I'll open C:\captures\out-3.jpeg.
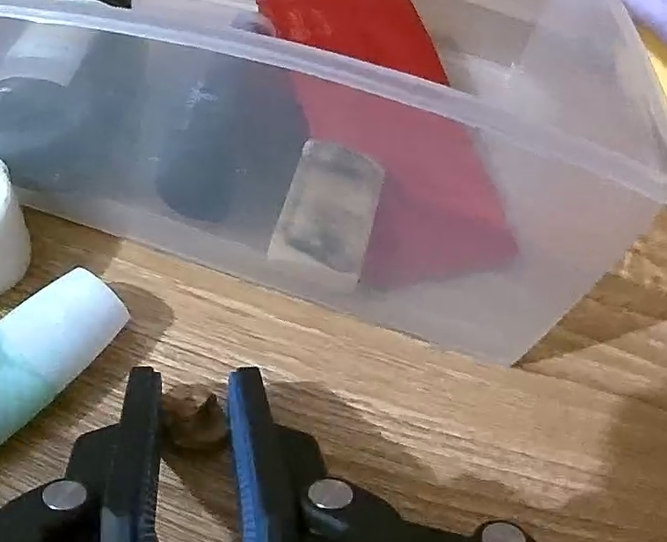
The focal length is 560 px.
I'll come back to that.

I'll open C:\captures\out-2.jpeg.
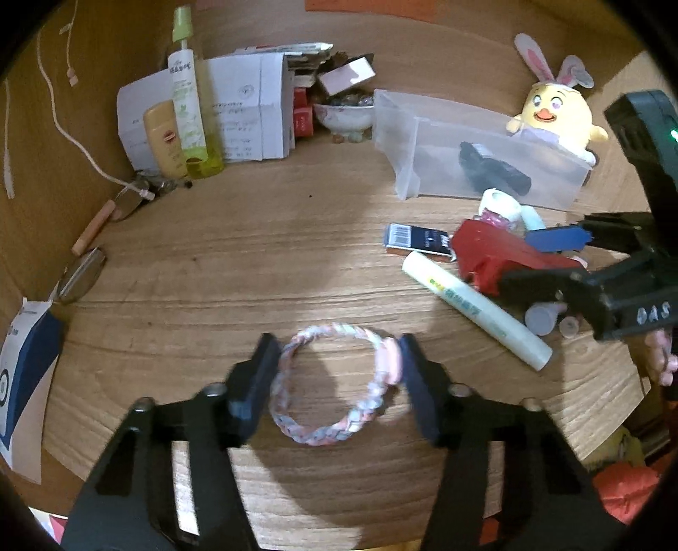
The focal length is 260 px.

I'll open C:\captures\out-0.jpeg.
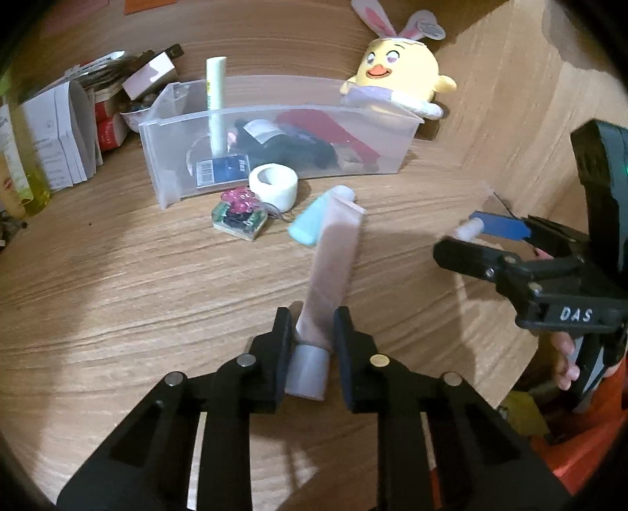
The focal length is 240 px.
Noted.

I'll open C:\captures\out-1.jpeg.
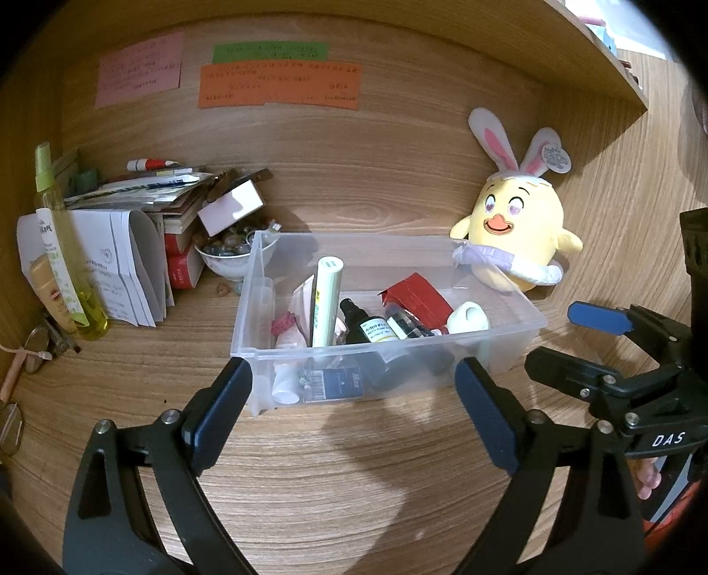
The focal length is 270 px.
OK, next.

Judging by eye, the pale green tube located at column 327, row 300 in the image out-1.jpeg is 176 mm from the camera.
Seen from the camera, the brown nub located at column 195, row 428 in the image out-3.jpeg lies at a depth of 120 mm.
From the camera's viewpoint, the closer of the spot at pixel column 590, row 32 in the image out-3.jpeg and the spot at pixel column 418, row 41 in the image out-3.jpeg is the spot at pixel column 590, row 32 in the image out-3.jpeg.
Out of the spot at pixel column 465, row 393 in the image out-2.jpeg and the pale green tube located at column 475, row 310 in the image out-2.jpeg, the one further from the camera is the pale green tube located at column 475, row 310 in the image out-2.jpeg.
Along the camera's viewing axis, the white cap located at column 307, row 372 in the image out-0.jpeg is 99 mm out.
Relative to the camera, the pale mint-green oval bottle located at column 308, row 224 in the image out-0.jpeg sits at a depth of 169 mm.
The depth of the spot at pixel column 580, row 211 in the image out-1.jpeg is 292 mm.
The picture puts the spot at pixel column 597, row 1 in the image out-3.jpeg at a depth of 144 mm.
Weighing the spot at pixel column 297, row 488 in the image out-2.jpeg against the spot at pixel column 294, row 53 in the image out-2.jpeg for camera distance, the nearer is the spot at pixel column 297, row 488 in the image out-2.jpeg.
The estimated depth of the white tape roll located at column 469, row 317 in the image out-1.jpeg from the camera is 244 mm.
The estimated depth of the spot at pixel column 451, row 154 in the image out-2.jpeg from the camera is 193 mm.
